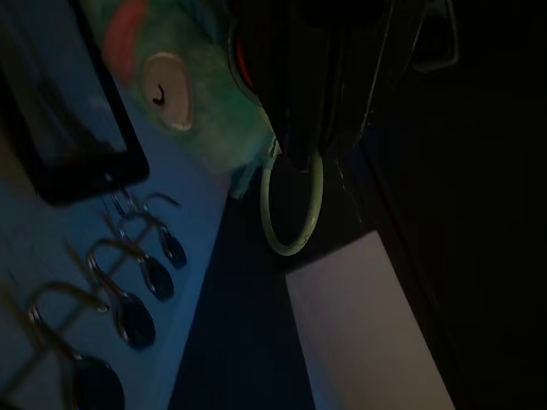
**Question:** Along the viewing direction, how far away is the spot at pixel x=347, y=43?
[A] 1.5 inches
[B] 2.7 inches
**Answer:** B

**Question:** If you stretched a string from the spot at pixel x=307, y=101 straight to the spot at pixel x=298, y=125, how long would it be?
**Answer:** 0.3 inches

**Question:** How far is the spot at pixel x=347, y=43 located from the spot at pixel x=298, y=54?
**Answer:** 0.3 inches

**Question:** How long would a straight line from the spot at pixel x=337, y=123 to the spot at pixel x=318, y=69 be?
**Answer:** 0.6 inches

